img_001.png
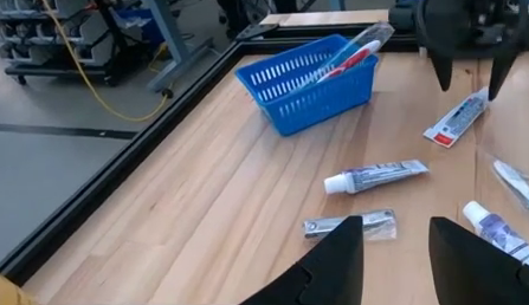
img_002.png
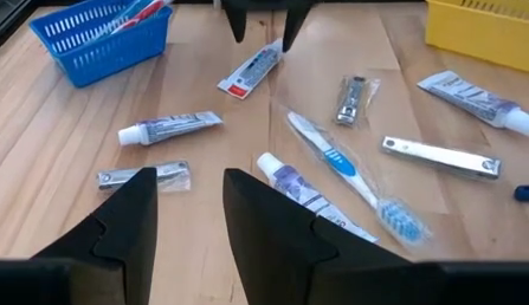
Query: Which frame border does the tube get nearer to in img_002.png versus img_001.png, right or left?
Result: left
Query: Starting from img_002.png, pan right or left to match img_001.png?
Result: left
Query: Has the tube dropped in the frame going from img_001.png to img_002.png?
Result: no
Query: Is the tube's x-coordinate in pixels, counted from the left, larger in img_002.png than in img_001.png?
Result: no
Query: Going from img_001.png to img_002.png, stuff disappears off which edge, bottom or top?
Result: top
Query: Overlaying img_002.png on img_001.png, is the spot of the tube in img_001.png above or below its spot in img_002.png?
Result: below
